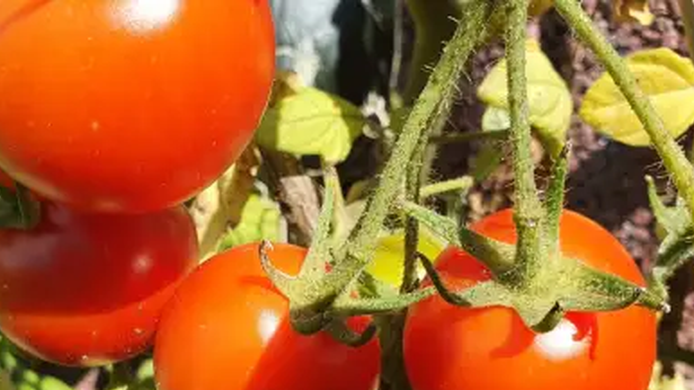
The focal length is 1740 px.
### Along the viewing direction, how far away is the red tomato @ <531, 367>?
About 29.3 cm

